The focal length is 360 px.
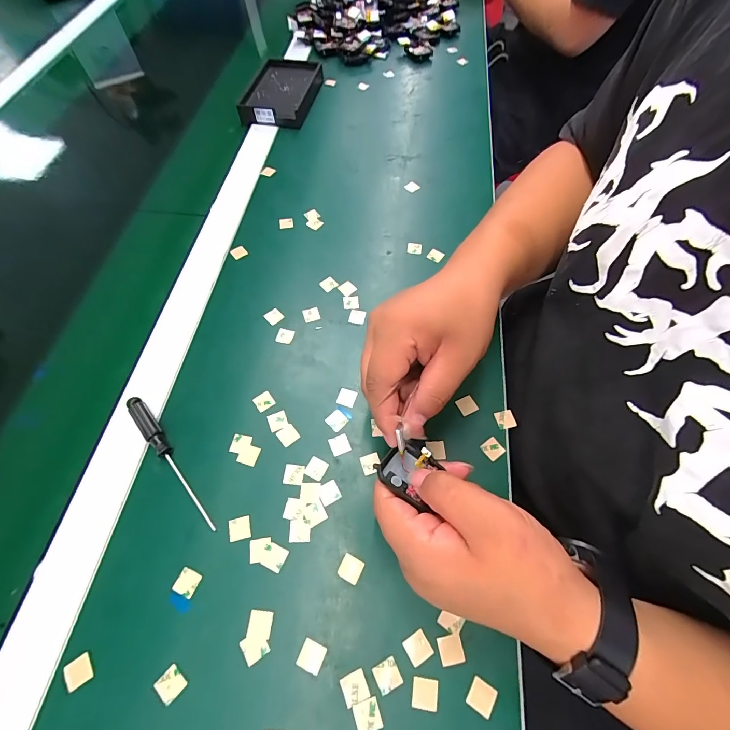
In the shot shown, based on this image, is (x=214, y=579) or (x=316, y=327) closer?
(x=214, y=579)

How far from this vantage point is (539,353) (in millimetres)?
300

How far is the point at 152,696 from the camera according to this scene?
0.752ft

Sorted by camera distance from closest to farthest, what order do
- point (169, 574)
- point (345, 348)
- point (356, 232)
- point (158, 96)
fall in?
1. point (169, 574)
2. point (345, 348)
3. point (356, 232)
4. point (158, 96)

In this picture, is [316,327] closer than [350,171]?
Yes

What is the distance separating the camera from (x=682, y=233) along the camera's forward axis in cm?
19.1

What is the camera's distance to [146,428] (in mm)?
296

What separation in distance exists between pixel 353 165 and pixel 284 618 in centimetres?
49.1

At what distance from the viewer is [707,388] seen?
0.184m

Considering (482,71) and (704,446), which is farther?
(482,71)

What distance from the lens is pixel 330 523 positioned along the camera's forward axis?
0.275m

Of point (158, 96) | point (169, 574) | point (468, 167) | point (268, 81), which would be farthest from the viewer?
point (158, 96)

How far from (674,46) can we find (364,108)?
417mm

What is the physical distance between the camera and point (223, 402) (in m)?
0.321

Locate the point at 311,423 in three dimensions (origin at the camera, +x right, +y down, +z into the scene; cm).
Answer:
(-4.6, 5.1, 31.1)

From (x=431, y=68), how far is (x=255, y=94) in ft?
0.962

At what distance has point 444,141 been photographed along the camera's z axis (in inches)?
19.65

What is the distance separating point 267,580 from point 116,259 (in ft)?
1.416

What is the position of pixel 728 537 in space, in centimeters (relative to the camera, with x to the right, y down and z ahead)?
(17.6, 8.4, 17.5)

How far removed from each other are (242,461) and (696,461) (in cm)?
29.4

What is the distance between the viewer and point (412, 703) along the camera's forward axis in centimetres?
22.5

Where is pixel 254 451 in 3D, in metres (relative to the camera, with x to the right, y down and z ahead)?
(-0.092, 0.072, 0.300)

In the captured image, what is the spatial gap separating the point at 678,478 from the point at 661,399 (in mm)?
45
